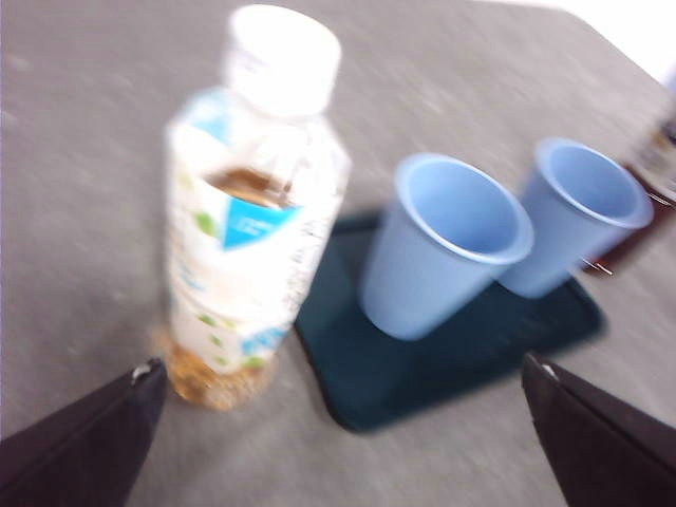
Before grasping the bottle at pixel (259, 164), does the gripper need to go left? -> yes
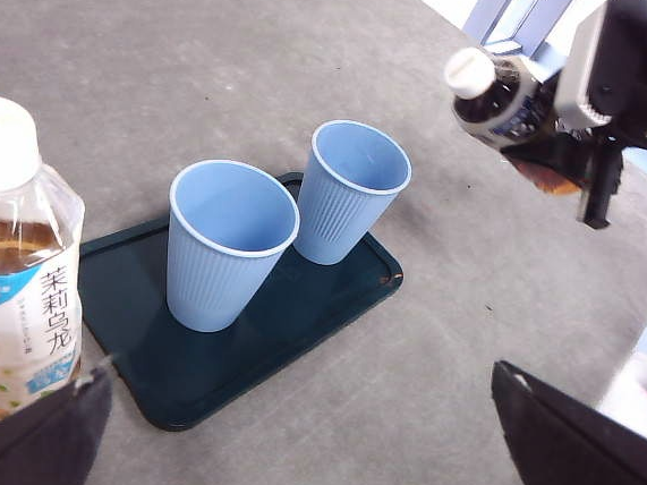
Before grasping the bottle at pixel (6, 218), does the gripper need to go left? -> yes
